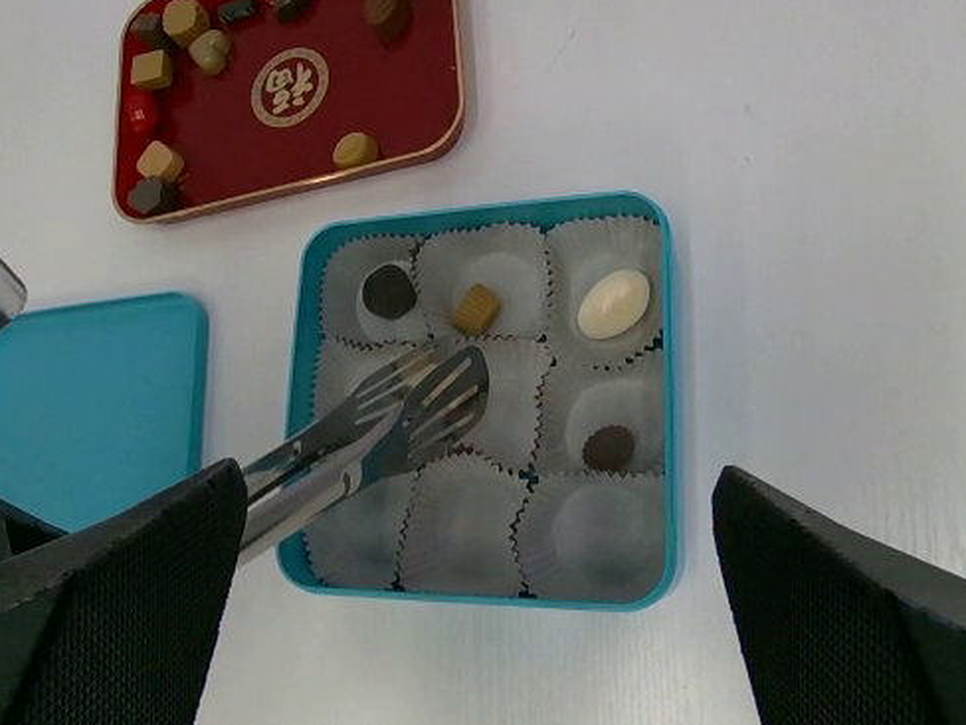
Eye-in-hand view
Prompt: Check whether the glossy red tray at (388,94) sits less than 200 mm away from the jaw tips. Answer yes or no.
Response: no

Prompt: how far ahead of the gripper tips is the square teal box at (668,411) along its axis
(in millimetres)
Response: 123 mm

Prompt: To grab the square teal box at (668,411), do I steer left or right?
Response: right

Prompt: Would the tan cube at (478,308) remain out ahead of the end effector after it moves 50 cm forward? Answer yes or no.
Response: no

